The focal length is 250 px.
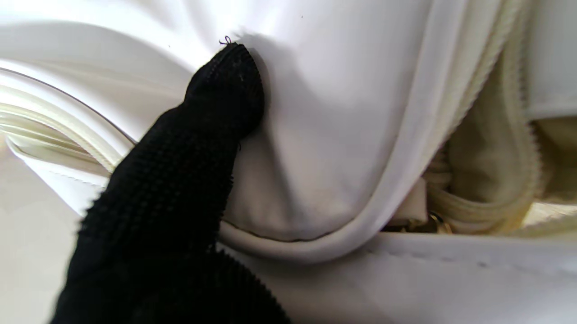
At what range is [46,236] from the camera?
531mm

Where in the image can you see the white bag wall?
(342, 112)

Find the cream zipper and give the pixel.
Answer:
(526,138)
